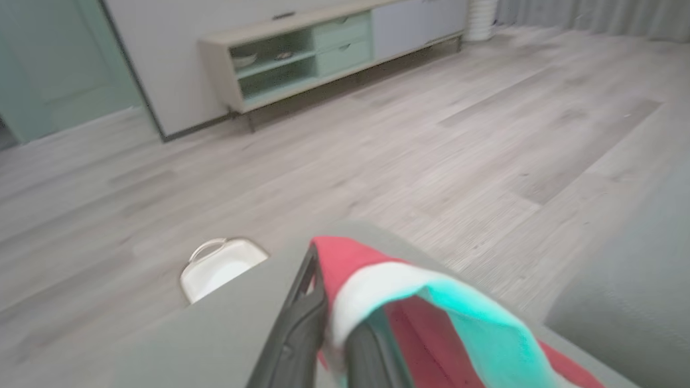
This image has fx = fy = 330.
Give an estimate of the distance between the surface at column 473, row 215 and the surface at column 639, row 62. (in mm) 2175 millimetres
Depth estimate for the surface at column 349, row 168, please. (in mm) 1561 millimetres
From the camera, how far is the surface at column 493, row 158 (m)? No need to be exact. 1.50 metres
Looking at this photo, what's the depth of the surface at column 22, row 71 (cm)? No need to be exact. 217 centimetres
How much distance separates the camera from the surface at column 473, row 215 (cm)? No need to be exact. 119 centimetres
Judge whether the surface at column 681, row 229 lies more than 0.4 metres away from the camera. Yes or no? Yes
